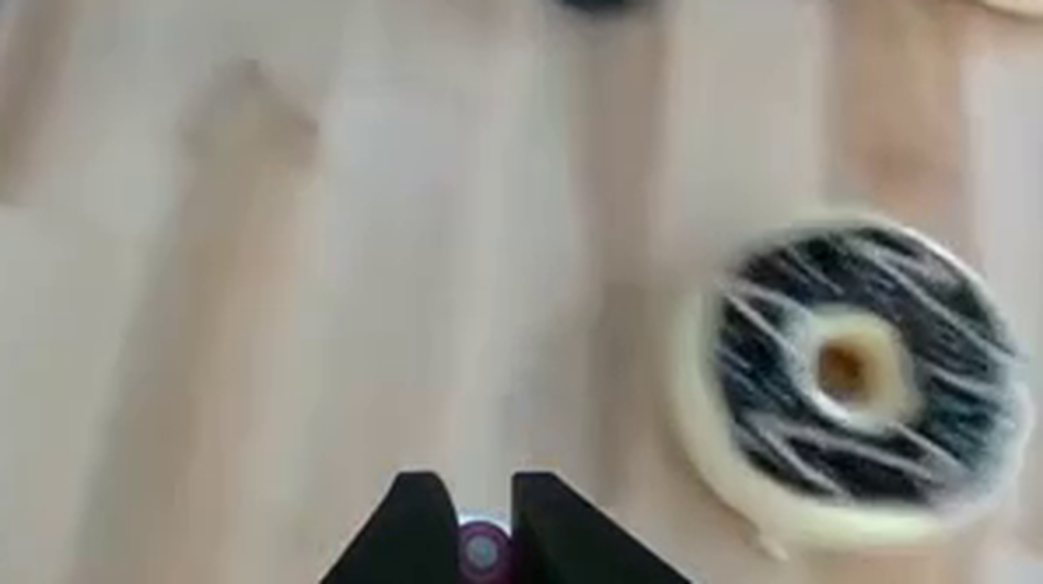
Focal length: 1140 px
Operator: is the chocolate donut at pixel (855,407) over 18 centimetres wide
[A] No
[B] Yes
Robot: A
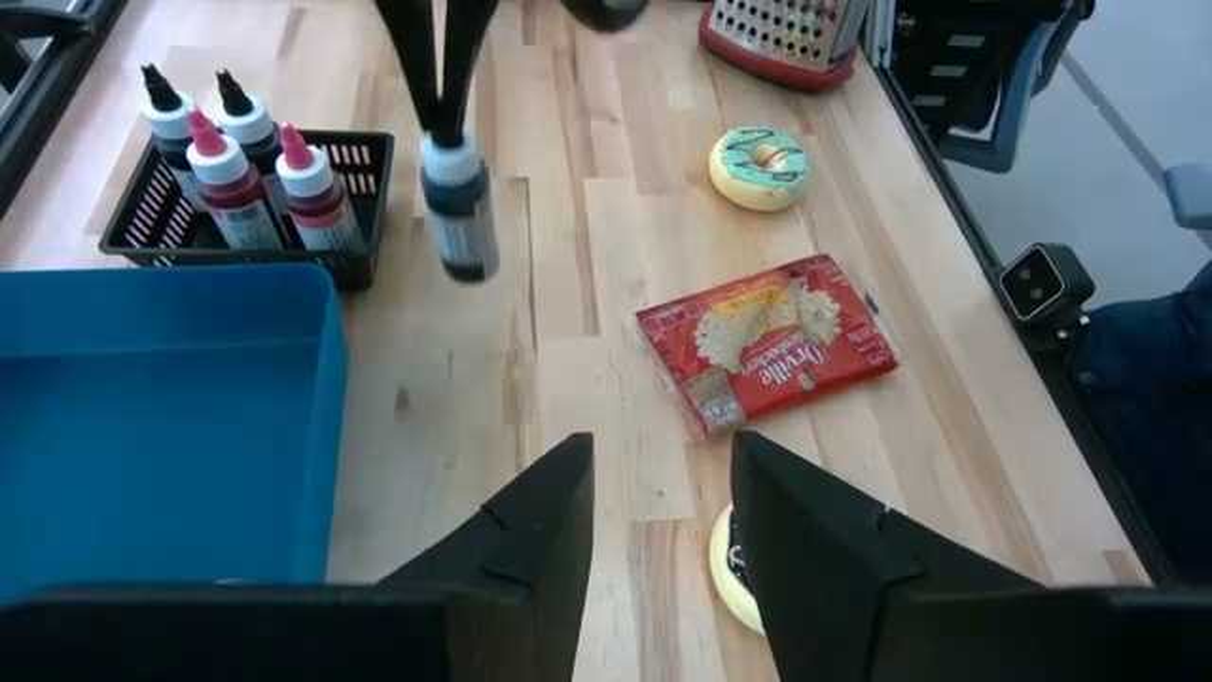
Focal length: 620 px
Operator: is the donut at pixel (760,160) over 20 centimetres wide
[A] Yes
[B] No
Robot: B
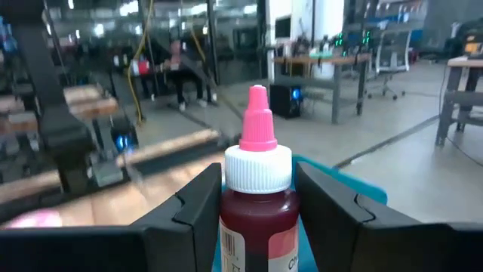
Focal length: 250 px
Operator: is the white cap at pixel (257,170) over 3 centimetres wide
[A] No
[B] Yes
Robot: A
